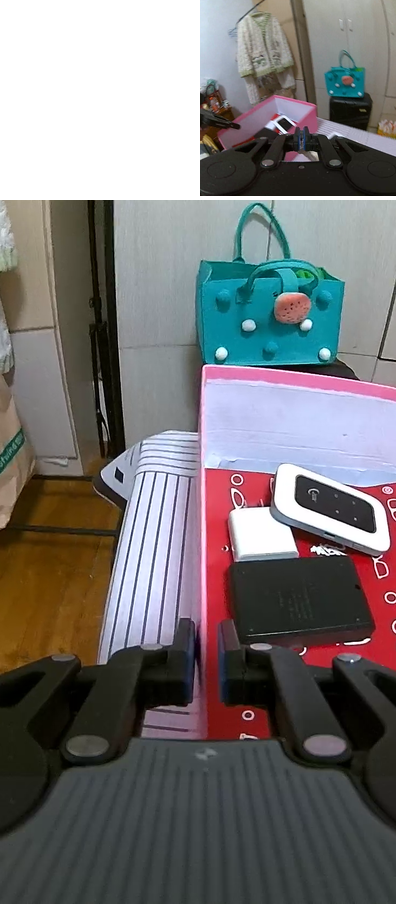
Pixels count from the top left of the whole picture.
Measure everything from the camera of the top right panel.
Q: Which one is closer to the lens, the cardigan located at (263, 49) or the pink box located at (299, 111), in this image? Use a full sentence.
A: Of the cardigan located at (263, 49) and the pink box located at (299, 111), the shallower in depth is the pink box.
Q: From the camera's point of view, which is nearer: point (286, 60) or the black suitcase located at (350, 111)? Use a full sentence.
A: Between the black suitcase located at (350, 111) and point (286, 60), the nearer to the camera turns out to be the black suitcase located at (350, 111).
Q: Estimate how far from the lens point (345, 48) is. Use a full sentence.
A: The distance from the camera to point (345, 48) is 33.5 inches.
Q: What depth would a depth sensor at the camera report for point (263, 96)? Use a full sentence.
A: The distance from the camera to point (263, 96) comes out to 55.6 inches.
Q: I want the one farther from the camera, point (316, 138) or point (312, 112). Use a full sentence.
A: From the camera's viewpoint, the farther of point (316, 138) and point (312, 112) is point (312, 112).
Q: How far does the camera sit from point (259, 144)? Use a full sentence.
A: Seen from the camera, point (259, 144) lies at a depth of 3.0 inches.
